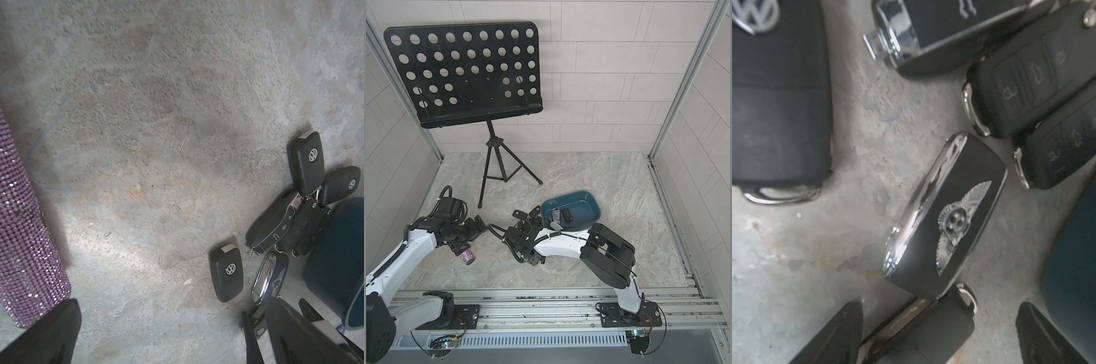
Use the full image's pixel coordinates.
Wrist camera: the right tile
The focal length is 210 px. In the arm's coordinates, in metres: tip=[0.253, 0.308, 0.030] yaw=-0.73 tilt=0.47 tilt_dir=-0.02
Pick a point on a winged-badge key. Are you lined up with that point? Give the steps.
Winged-badge key: pixel (948, 216)
Spot straight below the gripper: (939, 307)
Error right in the image: about 0.002 m
Error up in the image: about 0.041 m
Image right, in the arm's axes = (cos(yaw), sin(yaw)) = (cos(-0.73), sin(-0.73)) = (0.745, -0.667)
Image up, in the arm's axes = (-sin(yaw), cos(yaw)) = (0.667, 0.745)
Move = error right * image right + error up * image up = 0.002 * (0.745, -0.667) + 0.041 * (0.667, 0.745) = (0.029, 0.029) m
Target = tip + move = (0.253, 0.308) + (0.029, 0.029) = (0.282, 0.337) m
Distance to move = sqrt(0.029^2 + 0.029^2) = 0.041 m
Lined up (within 0.02 m)? 0.041 >= 0.02, so no
